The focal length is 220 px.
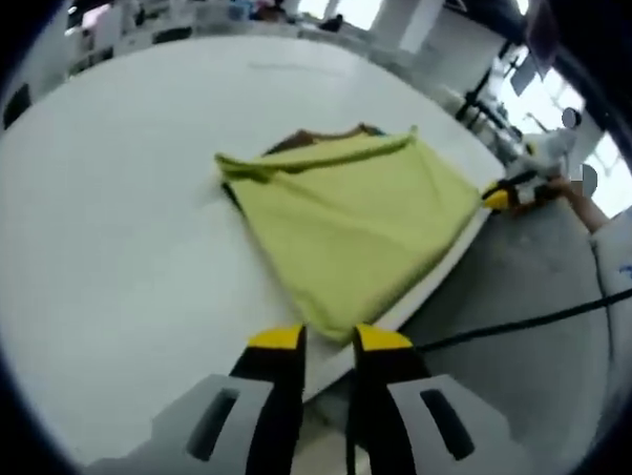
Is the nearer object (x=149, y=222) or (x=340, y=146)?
(x=149, y=222)

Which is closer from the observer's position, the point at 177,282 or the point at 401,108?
the point at 177,282

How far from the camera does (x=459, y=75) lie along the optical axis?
8.568 feet

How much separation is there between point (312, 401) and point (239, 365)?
8.0 cm

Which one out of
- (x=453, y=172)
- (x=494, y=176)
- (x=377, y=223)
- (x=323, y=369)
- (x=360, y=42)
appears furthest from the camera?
(x=360, y=42)

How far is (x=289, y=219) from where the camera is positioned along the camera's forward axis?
187mm

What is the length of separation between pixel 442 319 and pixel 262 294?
166 mm

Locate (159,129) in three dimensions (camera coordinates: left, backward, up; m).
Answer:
(0.203, -0.208, 0.135)

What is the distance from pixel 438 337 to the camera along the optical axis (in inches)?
6.63

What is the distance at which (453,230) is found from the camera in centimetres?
23.9

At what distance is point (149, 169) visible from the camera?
175 millimetres

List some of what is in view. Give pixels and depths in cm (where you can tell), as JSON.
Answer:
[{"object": "yellow-green fabric garment", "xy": [345, 212], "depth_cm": 21.1}, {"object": "round white table", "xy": [99, 207]}, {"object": "dark brown template", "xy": [298, 143], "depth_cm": 24.8}]

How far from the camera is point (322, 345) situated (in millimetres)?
141

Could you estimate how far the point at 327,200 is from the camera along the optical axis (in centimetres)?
21.2

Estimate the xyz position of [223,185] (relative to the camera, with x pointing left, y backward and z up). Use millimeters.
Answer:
(86, -189, 47)

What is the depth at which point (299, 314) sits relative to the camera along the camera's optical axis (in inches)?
5.83

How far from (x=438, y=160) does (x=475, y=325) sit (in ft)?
0.977

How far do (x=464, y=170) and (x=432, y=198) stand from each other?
216 millimetres
